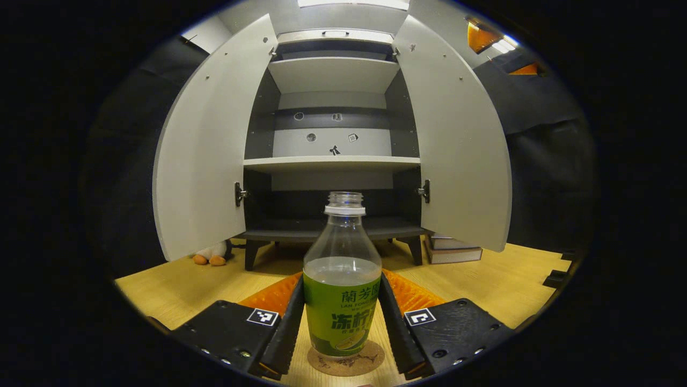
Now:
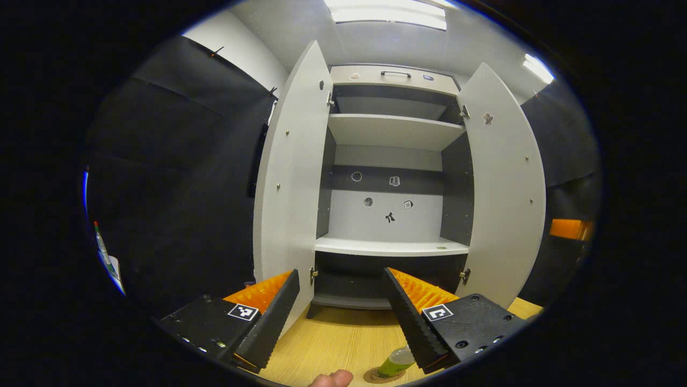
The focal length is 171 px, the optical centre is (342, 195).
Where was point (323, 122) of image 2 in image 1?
[265, 63]
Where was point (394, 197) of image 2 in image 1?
[338, 131]
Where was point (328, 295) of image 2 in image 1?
[267, 231]
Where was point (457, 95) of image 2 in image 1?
[391, 43]
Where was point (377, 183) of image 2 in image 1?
[319, 120]
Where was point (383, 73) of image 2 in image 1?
[324, 32]
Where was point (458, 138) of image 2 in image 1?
[395, 76]
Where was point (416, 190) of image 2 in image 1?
[360, 125]
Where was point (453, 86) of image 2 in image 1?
[389, 38]
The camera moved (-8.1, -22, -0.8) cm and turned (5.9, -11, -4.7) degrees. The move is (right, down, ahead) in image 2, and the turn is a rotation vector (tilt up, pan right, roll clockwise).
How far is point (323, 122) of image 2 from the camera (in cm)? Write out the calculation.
Same point in image 1: (265, 63)
Lens distortion: too large to triangulate
Estimated depth ≈ 43.1 cm
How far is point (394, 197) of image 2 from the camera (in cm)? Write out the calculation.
Same point in image 1: (338, 131)
Lens distortion: too large to triangulate
Estimated depth ≈ 66.6 cm
